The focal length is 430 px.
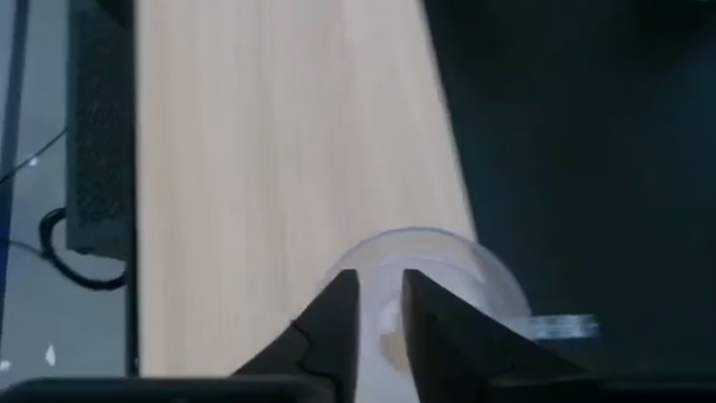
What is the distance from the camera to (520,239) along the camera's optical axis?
1.191 feet

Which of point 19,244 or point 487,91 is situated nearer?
point 487,91

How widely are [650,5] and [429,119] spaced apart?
30.1 cm

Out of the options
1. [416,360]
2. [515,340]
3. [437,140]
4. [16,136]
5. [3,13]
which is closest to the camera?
[515,340]

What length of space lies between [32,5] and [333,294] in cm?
219.3

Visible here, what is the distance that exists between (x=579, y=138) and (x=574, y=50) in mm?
87

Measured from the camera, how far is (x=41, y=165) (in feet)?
4.711

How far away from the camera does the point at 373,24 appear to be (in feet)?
0.903

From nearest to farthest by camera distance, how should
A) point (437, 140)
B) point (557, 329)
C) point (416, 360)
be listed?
point (416, 360) → point (437, 140) → point (557, 329)

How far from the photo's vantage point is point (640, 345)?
12.92 inches

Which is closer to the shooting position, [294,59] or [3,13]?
[294,59]

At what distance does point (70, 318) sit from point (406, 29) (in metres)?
1.423

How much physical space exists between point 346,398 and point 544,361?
31 mm

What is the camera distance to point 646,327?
33.1 cm

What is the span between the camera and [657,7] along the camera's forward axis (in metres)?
0.401

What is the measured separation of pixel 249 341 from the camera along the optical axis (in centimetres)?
22.9

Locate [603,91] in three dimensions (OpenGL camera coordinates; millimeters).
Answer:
(217, 97, -387)

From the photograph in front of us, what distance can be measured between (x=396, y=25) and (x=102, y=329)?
1337 mm

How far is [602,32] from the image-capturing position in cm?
40.2

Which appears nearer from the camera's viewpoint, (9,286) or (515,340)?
(515,340)

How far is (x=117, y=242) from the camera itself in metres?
0.742

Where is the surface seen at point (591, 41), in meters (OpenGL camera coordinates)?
(0.213, 0.146, -0.401)

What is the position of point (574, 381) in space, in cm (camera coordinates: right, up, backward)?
(2.1, -1.7, -4.0)
